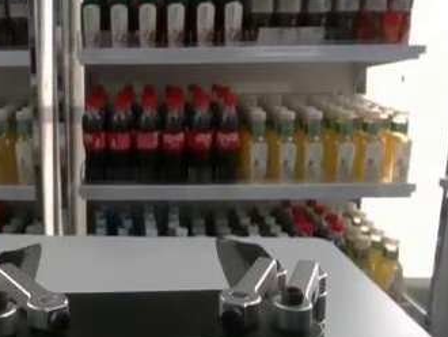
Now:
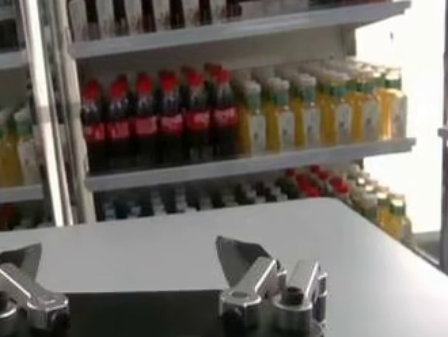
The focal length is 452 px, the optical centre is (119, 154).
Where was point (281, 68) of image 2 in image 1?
[289, 98]
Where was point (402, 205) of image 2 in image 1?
[395, 250]
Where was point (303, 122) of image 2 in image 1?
[305, 155]
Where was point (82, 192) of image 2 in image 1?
[75, 198]
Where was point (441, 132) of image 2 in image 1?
[443, 182]
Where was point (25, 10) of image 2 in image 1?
[38, 8]
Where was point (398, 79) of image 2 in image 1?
[405, 123]
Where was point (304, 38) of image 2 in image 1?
[315, 70]
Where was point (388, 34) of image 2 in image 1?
[400, 77]
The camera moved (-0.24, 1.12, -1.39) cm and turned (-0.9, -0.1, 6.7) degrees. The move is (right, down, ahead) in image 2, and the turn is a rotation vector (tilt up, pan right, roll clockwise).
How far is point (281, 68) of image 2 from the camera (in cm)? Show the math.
Match in image 1: (289, 98)
Lens distortion: small
Without the rotation = (289, 98) rotated by (0.9, 0.1, -6.7) degrees = (282, 71)
Shift in y = 71 - 68 = 3 px, too small to triangulate
Depth by eye ~ 140.0 cm
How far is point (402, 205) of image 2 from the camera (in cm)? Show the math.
Match in image 1: (395, 250)
Lens distortion: small
Without the rotation = (395, 250) rotated by (0.9, 0.1, -6.7) degrees = (404, 210)
Shift in y = 210 - 205 = 5 px, too small to triangulate
Depth by eye ~ 120.4 cm
